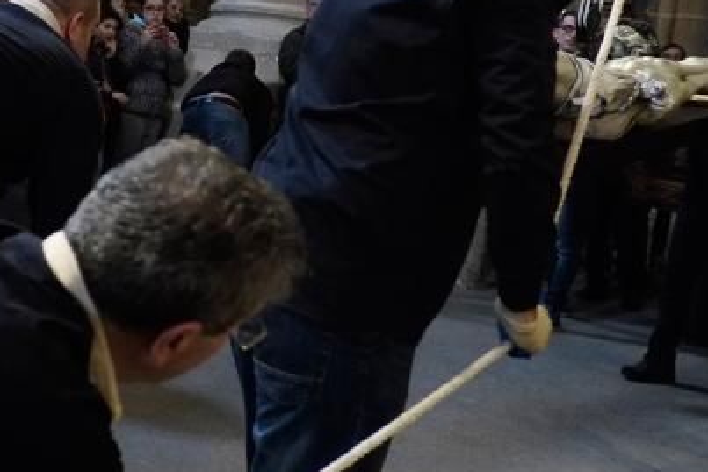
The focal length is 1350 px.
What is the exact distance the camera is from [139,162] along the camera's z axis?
1.44 metres

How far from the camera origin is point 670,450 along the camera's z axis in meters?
5.25

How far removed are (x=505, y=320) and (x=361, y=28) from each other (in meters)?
0.57

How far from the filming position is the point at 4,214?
763 cm

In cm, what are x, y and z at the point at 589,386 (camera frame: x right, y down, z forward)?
(98, 63, 603)

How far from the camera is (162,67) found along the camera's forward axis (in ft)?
27.8

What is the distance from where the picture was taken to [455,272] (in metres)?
2.46

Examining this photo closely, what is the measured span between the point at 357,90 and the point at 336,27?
14cm

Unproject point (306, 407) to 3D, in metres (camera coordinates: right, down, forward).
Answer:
(-0.09, 0.30, 2.39)

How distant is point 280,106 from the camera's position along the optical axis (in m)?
7.13

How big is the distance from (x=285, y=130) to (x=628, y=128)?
3.56m

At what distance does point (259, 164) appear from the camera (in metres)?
2.60

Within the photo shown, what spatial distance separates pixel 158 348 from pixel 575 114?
4338 millimetres

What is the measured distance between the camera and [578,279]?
29.7ft

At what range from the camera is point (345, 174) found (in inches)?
91.8

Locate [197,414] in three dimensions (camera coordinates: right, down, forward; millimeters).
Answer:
(-535, 609, 4656)
